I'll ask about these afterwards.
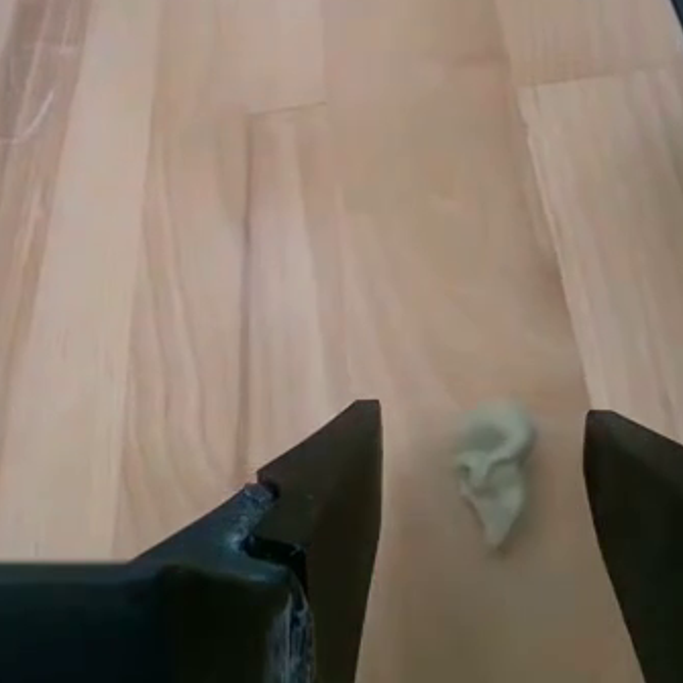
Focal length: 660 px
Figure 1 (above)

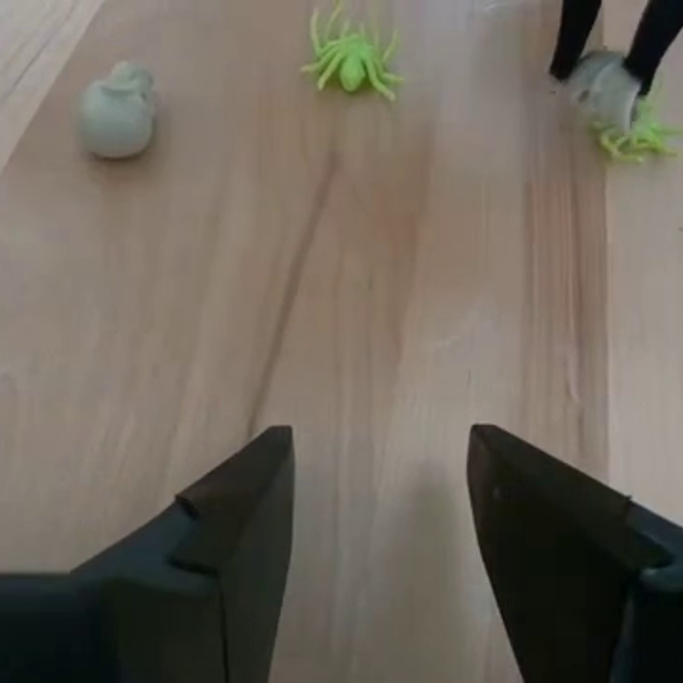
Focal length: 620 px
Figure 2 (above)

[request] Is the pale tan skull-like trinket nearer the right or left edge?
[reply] left
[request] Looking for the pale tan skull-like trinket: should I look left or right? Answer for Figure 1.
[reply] right
